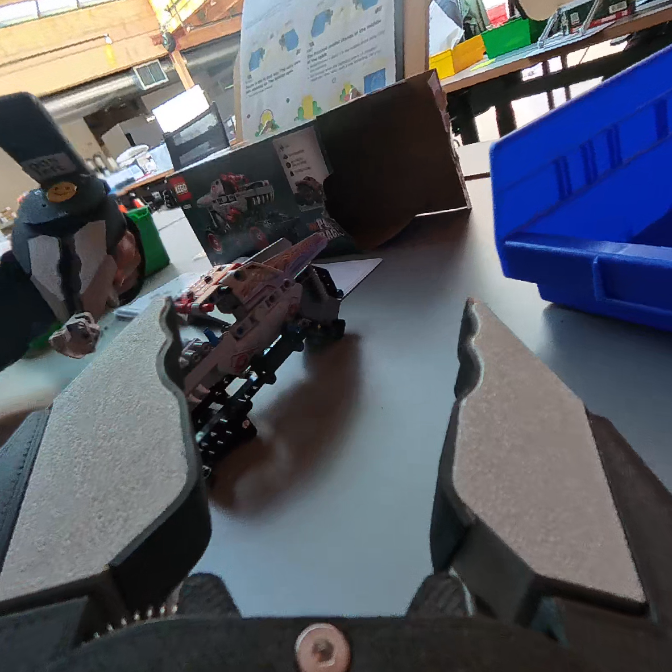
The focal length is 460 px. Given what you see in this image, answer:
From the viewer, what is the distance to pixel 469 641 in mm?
51

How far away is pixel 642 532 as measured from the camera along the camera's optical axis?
2.69 inches

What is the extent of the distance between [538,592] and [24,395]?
1.928 ft

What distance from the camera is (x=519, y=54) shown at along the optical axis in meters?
1.69

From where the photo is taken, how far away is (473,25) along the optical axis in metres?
2.63

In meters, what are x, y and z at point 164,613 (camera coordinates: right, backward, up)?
(-0.028, -0.072, -0.045)

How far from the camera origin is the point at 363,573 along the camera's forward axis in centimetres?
18.4

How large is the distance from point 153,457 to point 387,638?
0.154 feet

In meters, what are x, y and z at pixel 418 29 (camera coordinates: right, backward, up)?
(0.086, -0.501, 0.329)

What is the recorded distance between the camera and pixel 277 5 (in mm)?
641

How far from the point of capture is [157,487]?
72 millimetres

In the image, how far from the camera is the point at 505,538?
2.63 inches

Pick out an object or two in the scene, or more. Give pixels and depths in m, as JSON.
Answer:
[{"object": "lego box", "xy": [265, 201], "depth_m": 0.525}]
